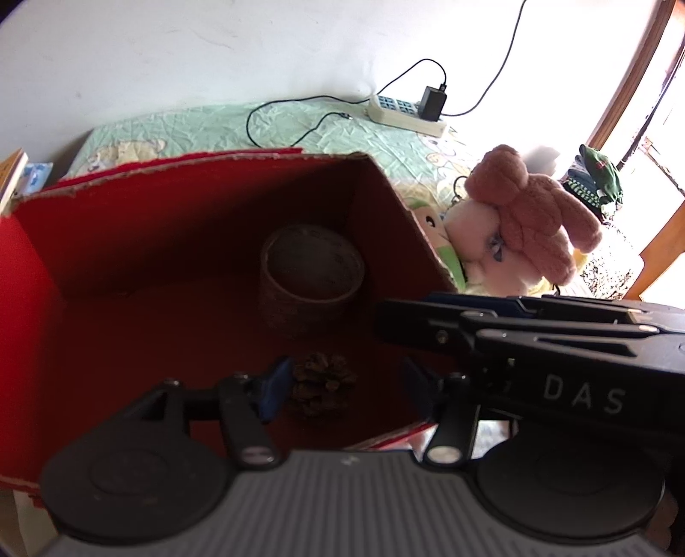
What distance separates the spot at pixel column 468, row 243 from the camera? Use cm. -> 30.0
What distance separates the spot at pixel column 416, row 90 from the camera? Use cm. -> 65.4
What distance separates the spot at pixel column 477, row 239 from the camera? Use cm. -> 29.7
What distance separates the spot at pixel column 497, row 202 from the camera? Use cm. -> 29.6
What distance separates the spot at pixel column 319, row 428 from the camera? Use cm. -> 21.9
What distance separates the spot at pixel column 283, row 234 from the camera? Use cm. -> 26.1
